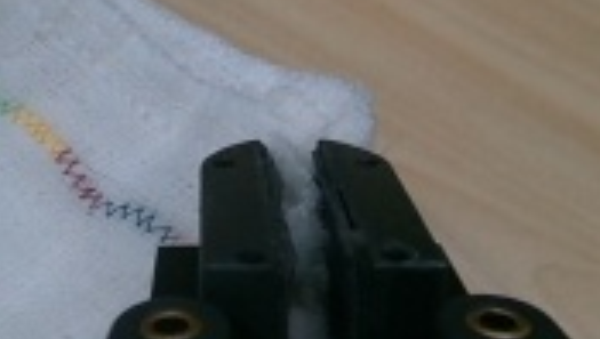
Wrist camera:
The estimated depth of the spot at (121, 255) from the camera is 10.8 cm.
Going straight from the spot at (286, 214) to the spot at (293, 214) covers 0.1 cm.
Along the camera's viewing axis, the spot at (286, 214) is 10.0 cm out.
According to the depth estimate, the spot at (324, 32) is 18.8 cm from the camera.
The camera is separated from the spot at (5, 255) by 11.2 cm.
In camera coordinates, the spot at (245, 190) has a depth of 8.7 cm.
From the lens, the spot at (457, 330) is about 7.1 cm away.
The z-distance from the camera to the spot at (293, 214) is 10.0 cm.
